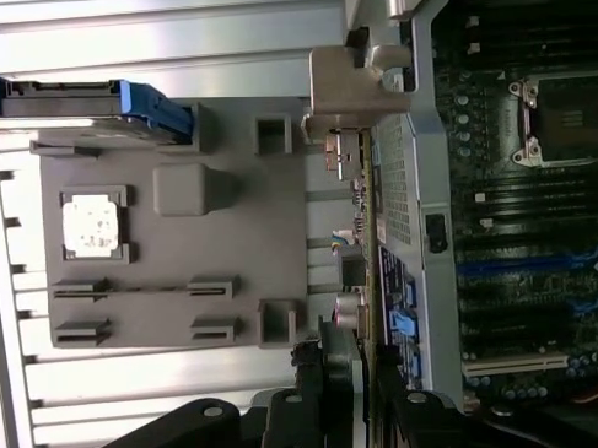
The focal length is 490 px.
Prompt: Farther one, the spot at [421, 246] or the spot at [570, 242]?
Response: spot at [570, 242]

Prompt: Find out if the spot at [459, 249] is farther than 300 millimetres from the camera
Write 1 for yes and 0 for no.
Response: 1

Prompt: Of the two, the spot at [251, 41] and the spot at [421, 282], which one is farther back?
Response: spot at [251, 41]

